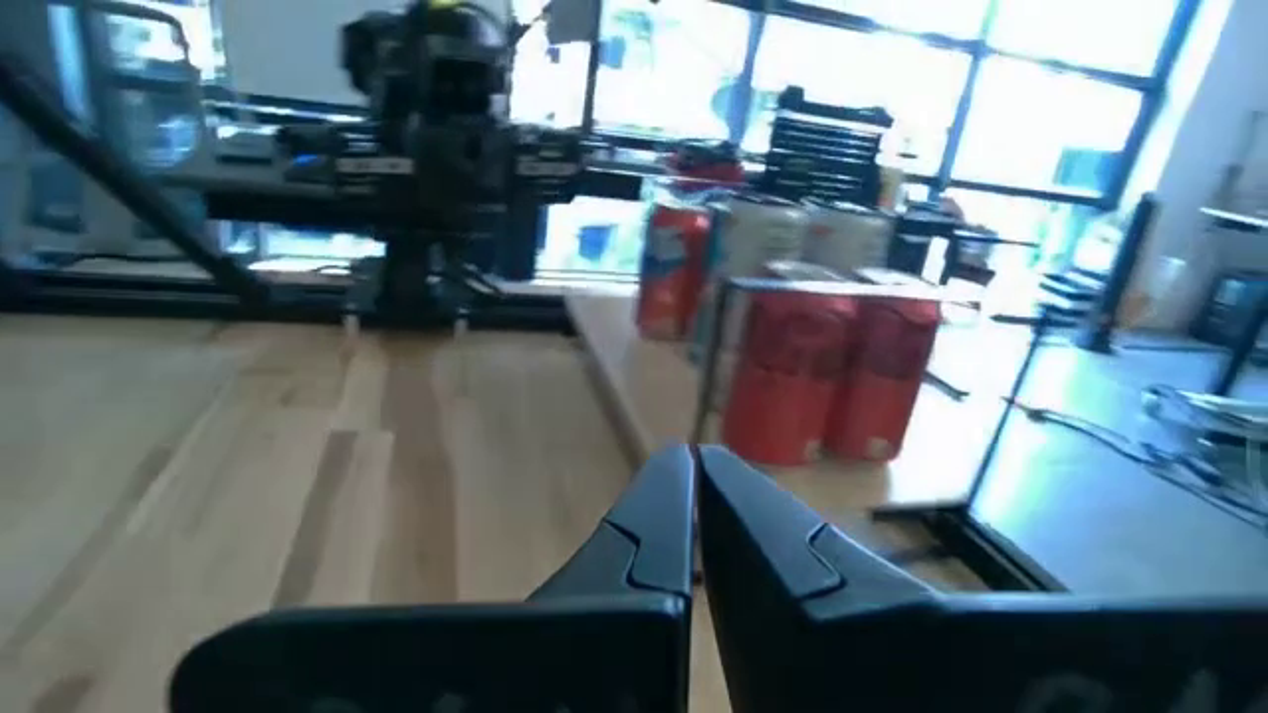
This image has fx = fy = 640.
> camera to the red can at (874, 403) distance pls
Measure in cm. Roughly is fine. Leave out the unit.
41
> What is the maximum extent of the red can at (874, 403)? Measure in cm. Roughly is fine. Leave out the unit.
11
